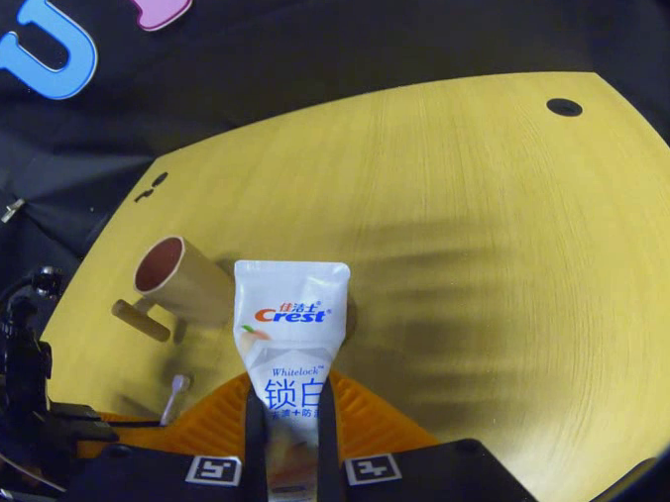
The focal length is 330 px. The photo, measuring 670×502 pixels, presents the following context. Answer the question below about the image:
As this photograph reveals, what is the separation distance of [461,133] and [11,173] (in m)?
1.20

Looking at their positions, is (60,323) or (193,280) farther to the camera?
(60,323)

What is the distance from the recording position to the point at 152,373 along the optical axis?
0.32 metres

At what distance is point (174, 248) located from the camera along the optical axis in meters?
0.30

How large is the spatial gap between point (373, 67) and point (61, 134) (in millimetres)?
806

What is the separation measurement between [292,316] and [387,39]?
19.42 inches

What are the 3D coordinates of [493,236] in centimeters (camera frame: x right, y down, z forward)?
(14.8, -1.4, 27.2)

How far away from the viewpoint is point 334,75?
0.49 meters

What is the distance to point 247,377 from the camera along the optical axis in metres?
0.13

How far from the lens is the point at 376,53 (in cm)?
42.9

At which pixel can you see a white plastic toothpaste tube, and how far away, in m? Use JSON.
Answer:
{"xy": [290, 338], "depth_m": 0.128}

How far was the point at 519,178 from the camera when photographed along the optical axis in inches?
11.60

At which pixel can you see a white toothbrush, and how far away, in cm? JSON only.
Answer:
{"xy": [177, 388], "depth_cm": 28.7}

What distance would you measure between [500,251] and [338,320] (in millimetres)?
197

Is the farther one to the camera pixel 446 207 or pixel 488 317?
pixel 446 207

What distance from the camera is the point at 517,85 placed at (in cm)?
38.5

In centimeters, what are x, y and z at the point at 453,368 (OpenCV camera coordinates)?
(9.3, 10.0, 21.7)

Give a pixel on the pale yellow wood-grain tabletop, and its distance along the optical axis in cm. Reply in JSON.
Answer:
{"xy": [513, 268], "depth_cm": 24.5}

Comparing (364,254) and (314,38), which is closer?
(364,254)

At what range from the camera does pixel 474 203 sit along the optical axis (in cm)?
30.3
